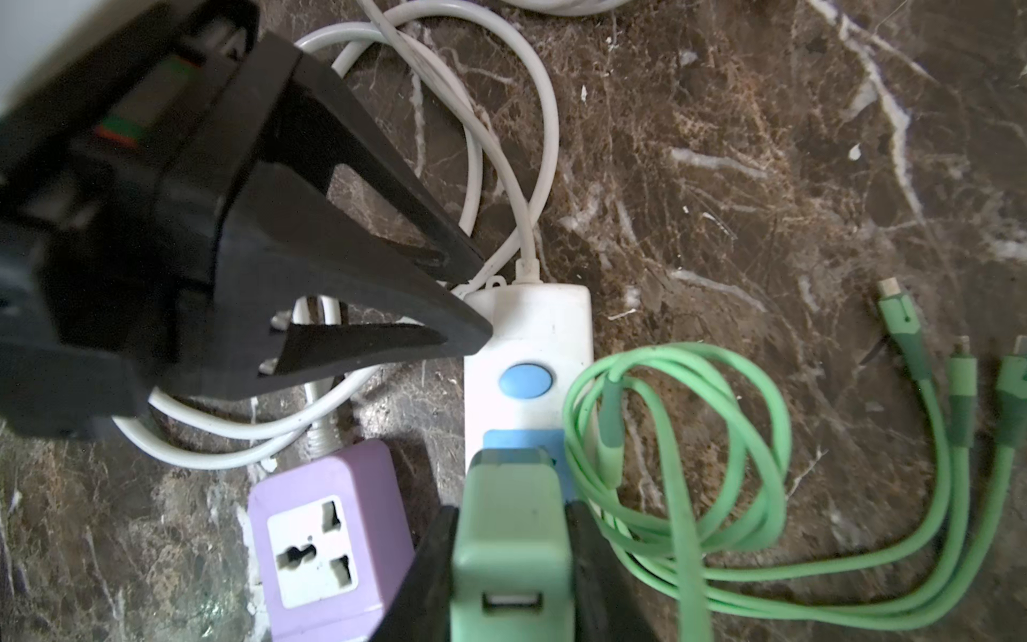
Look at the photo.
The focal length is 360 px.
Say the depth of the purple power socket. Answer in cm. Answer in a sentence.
By my estimate, the purple power socket is 14.8 cm from the camera.

